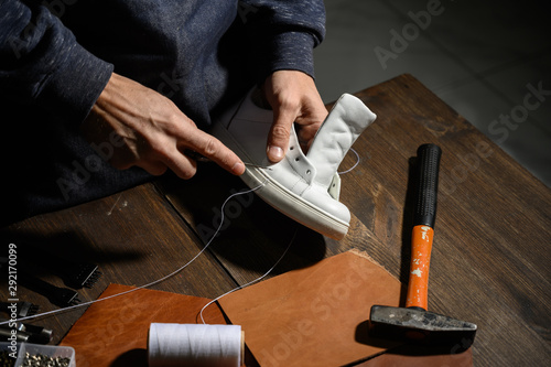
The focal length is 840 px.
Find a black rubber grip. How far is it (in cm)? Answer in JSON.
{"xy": [427, 185], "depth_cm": 111.4}
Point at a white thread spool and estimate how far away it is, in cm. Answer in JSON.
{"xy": [195, 345], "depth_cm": 91.3}
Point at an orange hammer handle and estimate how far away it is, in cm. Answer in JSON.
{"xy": [423, 226], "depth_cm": 106.7}
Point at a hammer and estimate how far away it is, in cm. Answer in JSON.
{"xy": [418, 279], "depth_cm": 101.1}
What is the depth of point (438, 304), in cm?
100.7
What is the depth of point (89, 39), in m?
1.043
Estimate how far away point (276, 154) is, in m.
1.067
